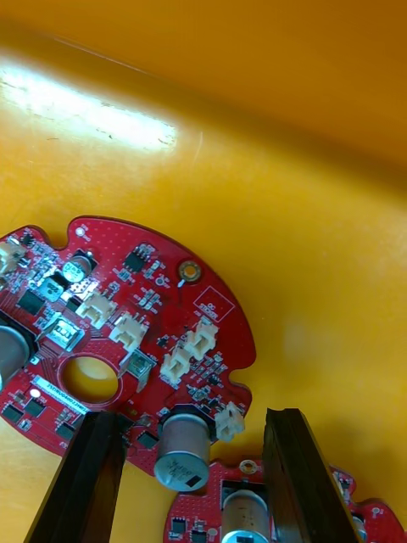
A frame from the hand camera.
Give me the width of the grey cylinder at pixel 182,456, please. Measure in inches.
0.6 in.
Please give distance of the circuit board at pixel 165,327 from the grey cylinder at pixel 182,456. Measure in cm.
3.9 cm.
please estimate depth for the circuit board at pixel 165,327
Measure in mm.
101 mm.
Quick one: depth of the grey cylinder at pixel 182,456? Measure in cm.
9.9 cm.
